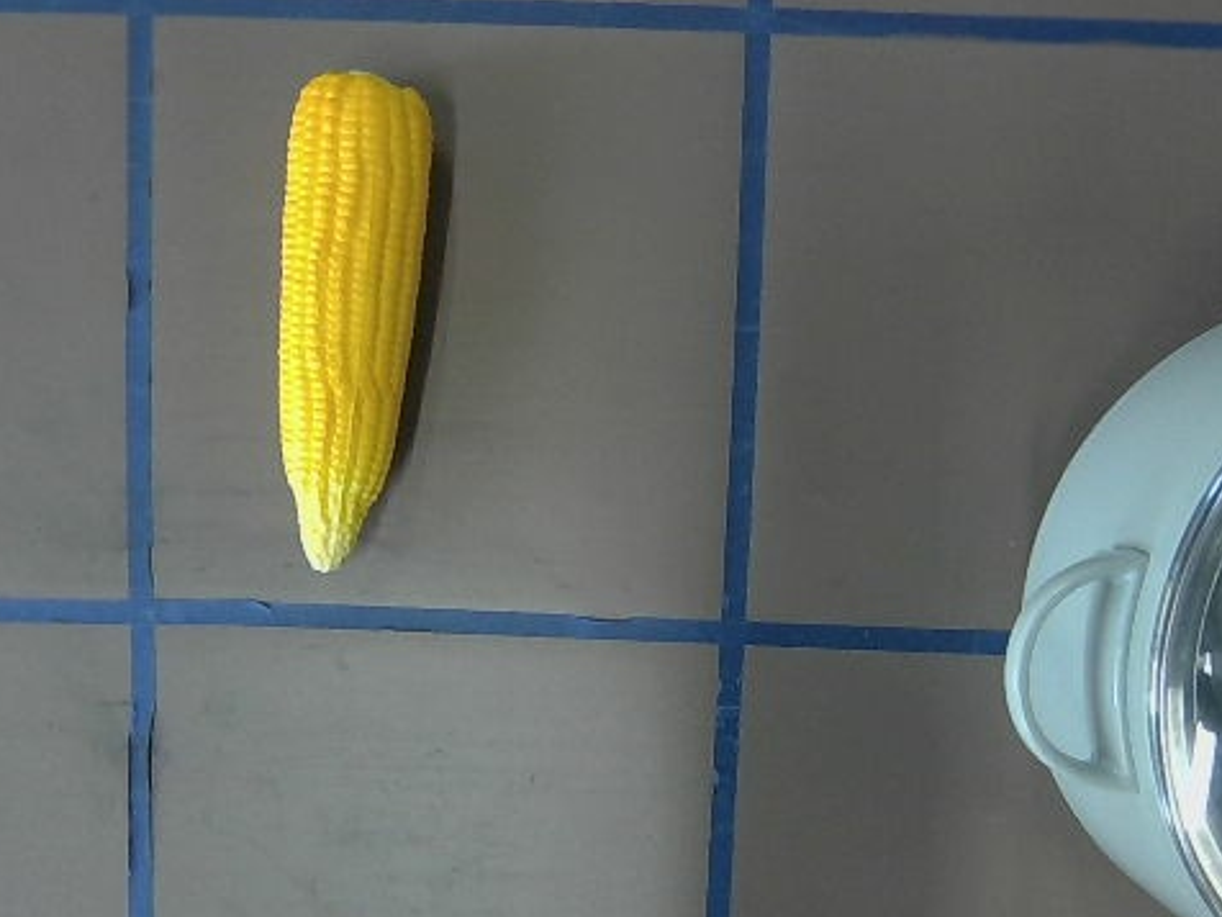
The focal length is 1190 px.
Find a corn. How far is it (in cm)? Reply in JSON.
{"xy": [352, 288], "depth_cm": 42.7}
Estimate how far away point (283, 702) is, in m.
0.484
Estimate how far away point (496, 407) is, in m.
0.472
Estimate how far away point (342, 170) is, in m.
0.421
